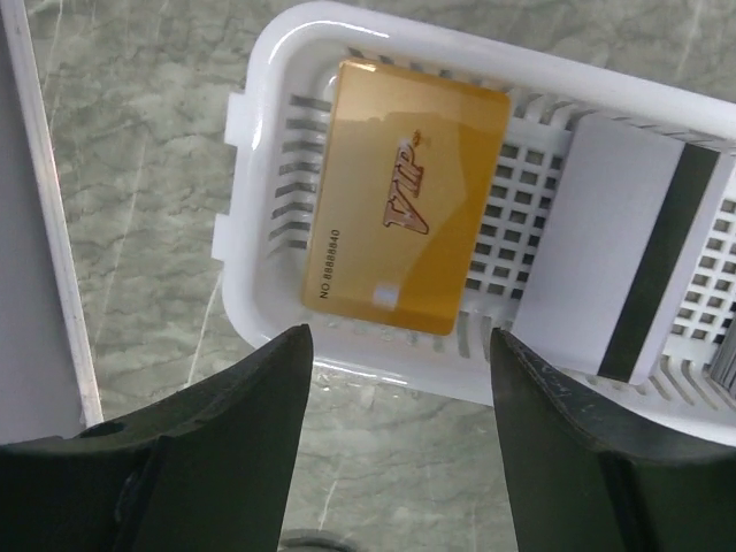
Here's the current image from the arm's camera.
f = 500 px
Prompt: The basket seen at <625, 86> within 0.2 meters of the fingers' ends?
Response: yep

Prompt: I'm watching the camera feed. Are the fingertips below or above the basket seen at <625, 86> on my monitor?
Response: below

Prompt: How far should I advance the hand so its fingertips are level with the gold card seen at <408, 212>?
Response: 4.4 centimeters

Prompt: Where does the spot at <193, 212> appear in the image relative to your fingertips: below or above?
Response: above

